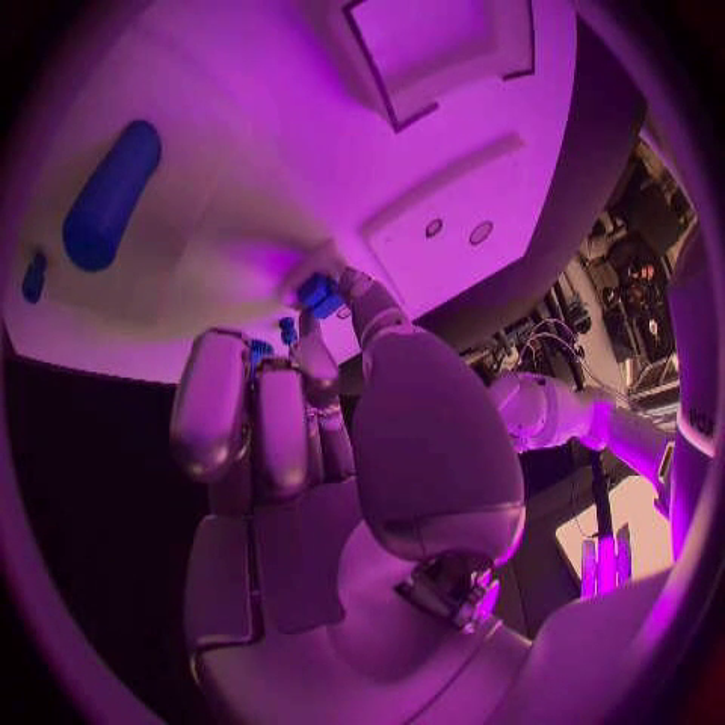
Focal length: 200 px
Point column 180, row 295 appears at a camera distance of 0.095 meters.
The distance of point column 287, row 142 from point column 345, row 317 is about 0.126 meters.
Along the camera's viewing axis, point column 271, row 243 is 0.099 meters out.
